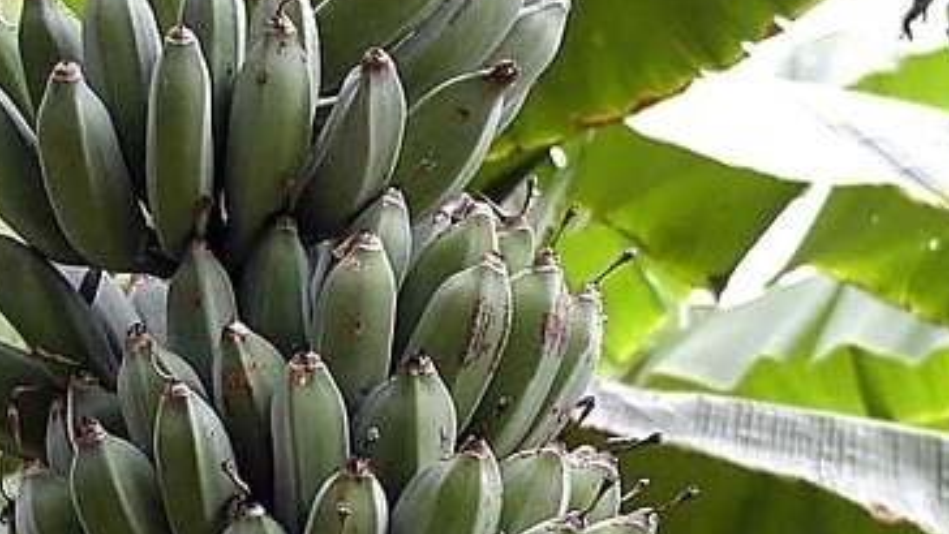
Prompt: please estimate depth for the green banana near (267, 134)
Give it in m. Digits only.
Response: 1.50

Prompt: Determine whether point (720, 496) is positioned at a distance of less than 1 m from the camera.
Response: no

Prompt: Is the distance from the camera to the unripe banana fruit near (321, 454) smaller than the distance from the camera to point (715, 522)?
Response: yes

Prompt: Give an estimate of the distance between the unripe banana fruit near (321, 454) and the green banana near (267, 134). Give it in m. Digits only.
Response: 0.18

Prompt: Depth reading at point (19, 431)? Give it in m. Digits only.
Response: 1.52

